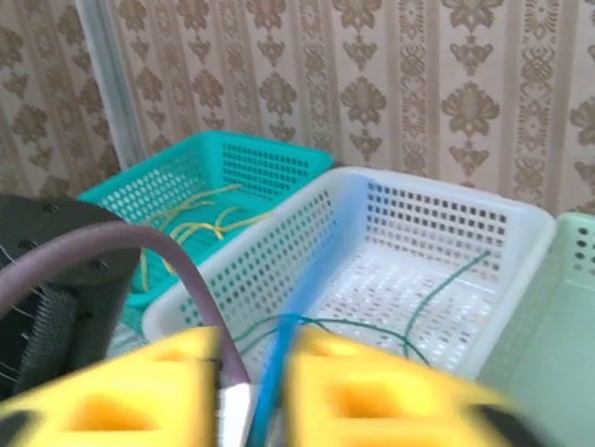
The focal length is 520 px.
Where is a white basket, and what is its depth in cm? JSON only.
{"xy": [397, 230], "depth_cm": 63.2}
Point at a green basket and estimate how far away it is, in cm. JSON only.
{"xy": [579, 355], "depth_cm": 48.0}
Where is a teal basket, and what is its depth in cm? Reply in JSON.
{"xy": [268, 170], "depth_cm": 78.7}
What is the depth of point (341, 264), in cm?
64.9
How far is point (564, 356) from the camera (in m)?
0.481
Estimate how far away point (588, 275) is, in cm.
54.5
